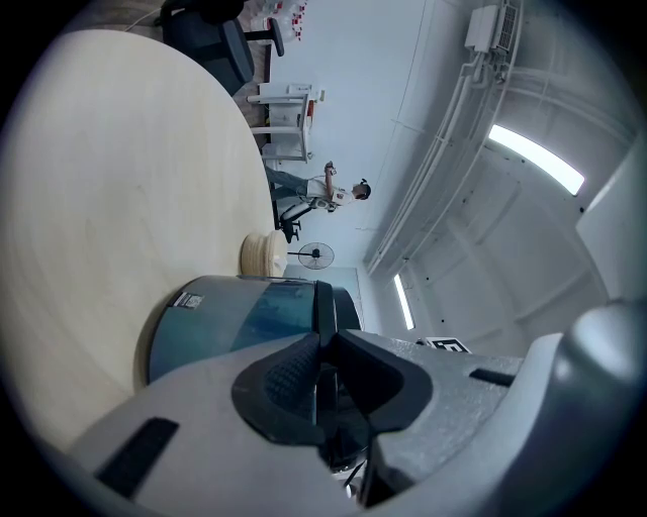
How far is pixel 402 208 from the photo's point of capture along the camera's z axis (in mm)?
2919

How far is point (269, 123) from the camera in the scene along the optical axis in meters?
1.997

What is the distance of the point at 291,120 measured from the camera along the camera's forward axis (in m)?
1.993

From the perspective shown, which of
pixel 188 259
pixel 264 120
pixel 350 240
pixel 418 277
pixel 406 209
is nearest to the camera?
pixel 188 259

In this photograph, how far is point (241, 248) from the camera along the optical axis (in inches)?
13.56

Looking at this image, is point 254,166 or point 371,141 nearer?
point 254,166

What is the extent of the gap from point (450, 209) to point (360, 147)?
2315 mm

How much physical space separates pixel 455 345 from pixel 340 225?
3709 mm

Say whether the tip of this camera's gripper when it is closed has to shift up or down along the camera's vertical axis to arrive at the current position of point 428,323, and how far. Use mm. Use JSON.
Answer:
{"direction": "down", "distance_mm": 1389}

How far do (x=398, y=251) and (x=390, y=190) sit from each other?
5.983 feet

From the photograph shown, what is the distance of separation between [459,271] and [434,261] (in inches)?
30.18

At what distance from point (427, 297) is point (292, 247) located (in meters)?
3.736

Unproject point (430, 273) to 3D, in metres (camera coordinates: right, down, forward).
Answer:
(2.592, 0.412, 3.322)

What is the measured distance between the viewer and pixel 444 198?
2554 mm

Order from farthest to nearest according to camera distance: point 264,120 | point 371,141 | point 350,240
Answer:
point 350,240 > point 371,141 > point 264,120

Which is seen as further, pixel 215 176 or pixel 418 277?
pixel 418 277

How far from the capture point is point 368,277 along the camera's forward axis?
468.5 cm

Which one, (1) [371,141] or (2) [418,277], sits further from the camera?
(2) [418,277]

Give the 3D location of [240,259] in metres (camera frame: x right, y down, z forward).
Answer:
(-0.205, 0.006, 0.340)

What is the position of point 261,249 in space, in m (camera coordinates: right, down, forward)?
(-0.149, -0.016, 0.342)

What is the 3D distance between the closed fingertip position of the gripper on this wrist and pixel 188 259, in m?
0.212

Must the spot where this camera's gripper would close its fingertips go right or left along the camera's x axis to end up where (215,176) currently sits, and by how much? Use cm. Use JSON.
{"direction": "left", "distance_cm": 20.0}

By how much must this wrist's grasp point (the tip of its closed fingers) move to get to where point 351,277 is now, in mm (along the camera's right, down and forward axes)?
(798, 584, 4501)

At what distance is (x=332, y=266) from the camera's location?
481.5 centimetres

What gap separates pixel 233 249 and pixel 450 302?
3.803 metres

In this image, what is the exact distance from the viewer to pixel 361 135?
2189mm

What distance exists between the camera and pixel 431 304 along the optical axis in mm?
3029
